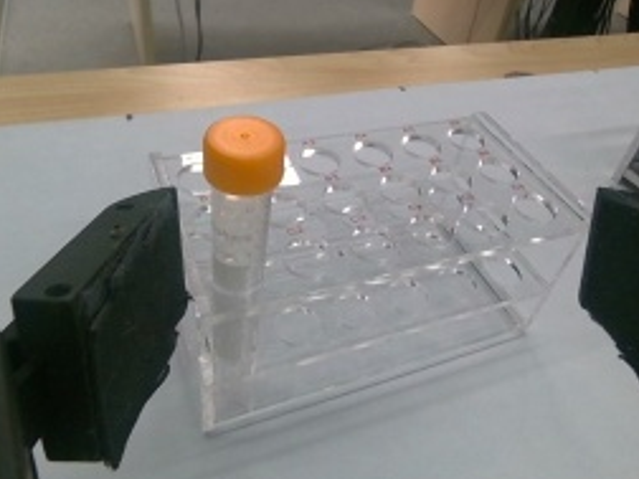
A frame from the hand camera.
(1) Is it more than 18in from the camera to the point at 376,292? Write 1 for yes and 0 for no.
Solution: 0
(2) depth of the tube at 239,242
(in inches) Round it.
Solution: 6
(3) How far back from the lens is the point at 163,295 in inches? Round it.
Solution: 3
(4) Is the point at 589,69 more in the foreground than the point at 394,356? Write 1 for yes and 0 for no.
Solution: 0
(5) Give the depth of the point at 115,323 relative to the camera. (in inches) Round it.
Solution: 3
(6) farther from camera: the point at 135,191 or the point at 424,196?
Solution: point at 135,191
